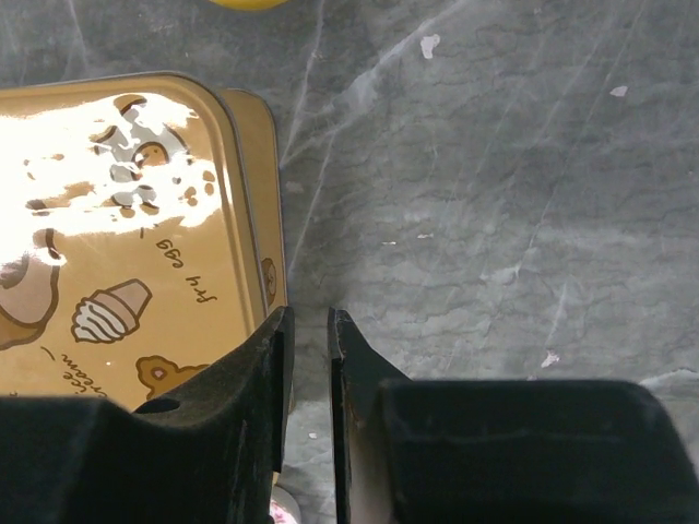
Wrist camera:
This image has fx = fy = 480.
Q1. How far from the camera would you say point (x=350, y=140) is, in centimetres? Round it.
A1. 22

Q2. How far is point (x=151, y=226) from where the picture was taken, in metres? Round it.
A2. 0.16

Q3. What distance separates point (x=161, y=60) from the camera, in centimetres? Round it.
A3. 23

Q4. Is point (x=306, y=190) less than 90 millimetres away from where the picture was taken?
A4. no

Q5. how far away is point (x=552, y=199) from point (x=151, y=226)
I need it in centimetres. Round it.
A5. 16

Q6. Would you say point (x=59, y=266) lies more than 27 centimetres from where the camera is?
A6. no

